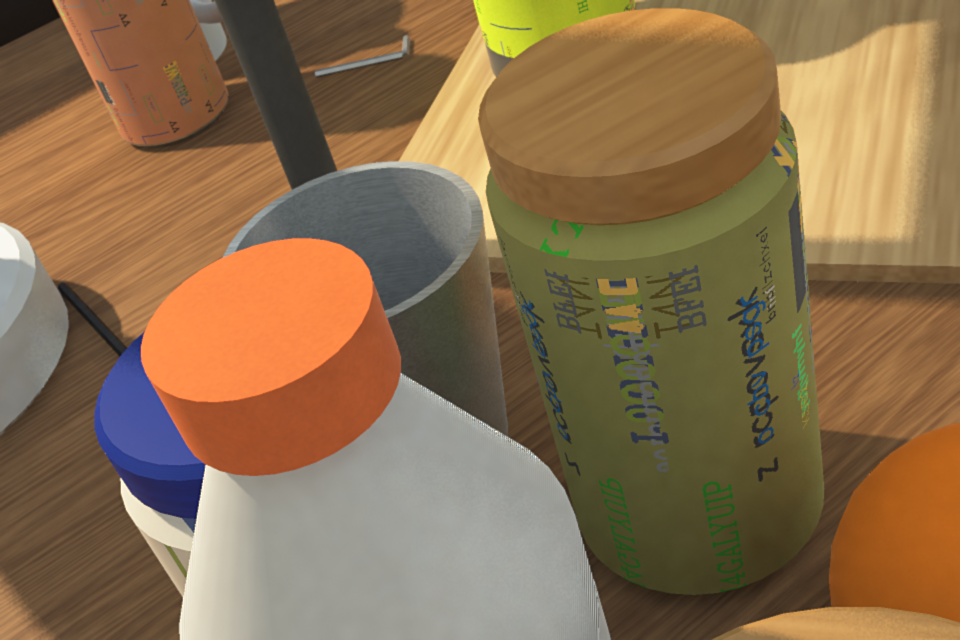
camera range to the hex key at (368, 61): 56.4 centimetres
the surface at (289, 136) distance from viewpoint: 40.3 centimetres
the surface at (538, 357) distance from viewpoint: 27.6 centimetres
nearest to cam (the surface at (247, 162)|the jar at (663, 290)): The jar at (663, 290)
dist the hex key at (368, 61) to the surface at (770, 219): 35.5 centimetres
